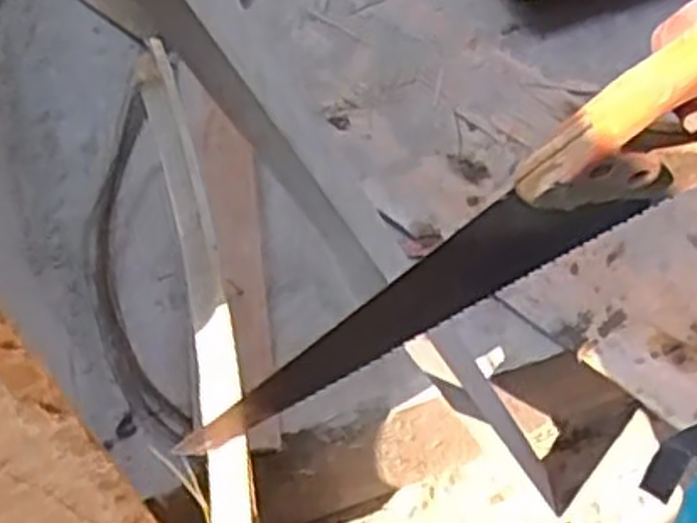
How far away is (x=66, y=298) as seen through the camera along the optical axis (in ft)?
4.147

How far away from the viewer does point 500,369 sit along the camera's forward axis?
1188mm

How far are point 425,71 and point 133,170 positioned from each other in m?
0.440

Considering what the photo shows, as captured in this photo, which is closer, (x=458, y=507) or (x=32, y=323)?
(x=32, y=323)

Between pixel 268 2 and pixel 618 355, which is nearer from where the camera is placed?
pixel 618 355

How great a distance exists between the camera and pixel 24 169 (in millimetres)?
1323

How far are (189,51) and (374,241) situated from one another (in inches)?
27.16

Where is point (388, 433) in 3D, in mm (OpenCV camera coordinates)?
(49, 209, 1186)

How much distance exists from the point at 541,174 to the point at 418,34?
104.8 cm

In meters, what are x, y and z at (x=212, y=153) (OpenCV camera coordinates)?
(-0.186, -0.150, 1.365)

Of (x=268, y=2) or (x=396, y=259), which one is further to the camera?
(x=268, y=2)

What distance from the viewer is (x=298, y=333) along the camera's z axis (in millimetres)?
1229

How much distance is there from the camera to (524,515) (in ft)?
4.463

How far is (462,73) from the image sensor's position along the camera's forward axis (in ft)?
4.682

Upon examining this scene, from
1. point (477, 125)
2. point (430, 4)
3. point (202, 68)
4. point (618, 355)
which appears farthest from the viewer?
point (430, 4)

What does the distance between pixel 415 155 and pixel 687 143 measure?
0.885 metres

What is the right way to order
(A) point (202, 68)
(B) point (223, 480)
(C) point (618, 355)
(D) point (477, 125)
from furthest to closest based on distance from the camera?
(D) point (477, 125) > (C) point (618, 355) > (B) point (223, 480) > (A) point (202, 68)

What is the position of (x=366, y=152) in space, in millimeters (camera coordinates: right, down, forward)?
(25, -150, 1332)

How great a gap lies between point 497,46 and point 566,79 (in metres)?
0.122

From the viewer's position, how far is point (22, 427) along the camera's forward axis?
2.540ft

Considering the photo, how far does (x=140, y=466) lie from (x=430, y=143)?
0.574 m

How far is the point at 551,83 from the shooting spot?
138.9 cm

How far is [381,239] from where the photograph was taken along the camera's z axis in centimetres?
127.8
